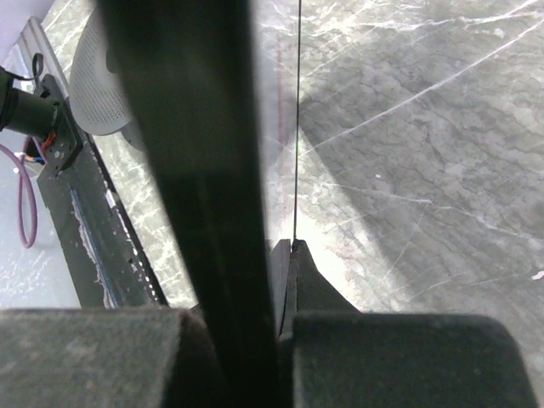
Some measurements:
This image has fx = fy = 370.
Q: I'm wondering how far the surface at (525, 58) is from the surface at (420, 59). Tell me briefly.
A: 7.5 cm or so.
Q: Is the surface at (313, 127) or the surface at (390, 301) the nearer one? Tell me briefly.
A: Looks like the surface at (390, 301).
Q: Camera distance of the surface at (15, 263)? Tell me briefly.
A: Close to 61.1 cm.
Q: does the camera sit more than 16 cm from the surface at (525, 58)
A: yes
Q: Checking: how far is the surface at (196, 219) from my camera right now? Tell me briefly.
A: About 4.7 cm.
